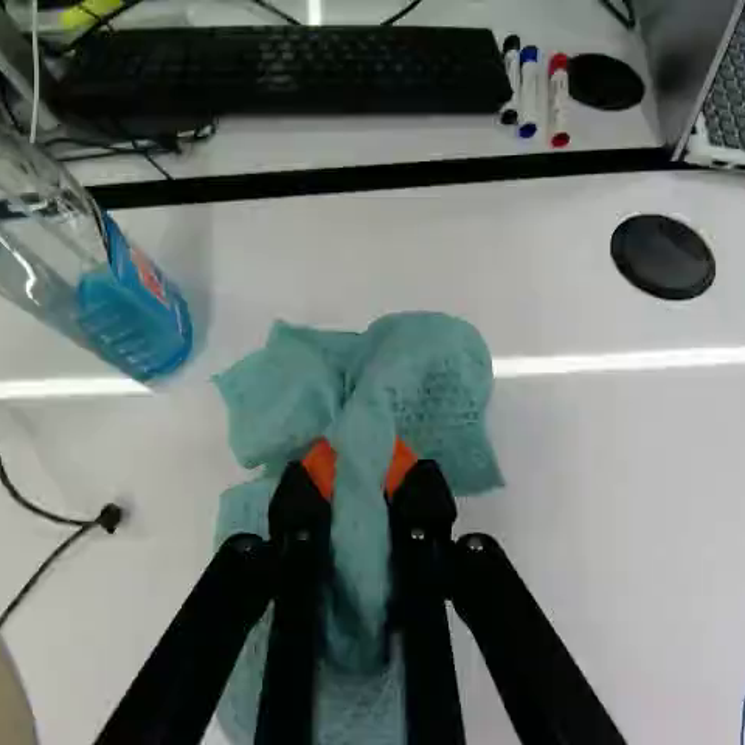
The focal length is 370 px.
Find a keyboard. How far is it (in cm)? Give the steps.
Pixel: (162, 76)
Endpoints: (59, 85), (504, 65)
Size in pixels = √((504 - 59)² + (85 - 65)²) = 445 px
Real size ≈ 43.3 cm
Depth = focal length · real size / size in pixels = 370 · 43.3 / 445 = 36.0 cm
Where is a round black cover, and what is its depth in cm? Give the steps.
Pixel: (658, 252)
Endpoints: (614, 232), (711, 281)
Size in pixels = √((711 - 614)² + (281 - 232)²) = 109 px
Real size ≈ 9.1 cm
Depth = focal length · real size / size in pixels = 370 · 9.1 / 109 = 30.9 cm
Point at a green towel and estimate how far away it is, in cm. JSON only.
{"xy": [410, 379], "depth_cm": 15.6}
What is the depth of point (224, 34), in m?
0.38
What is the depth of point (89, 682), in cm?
23.3
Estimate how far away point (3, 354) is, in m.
0.30
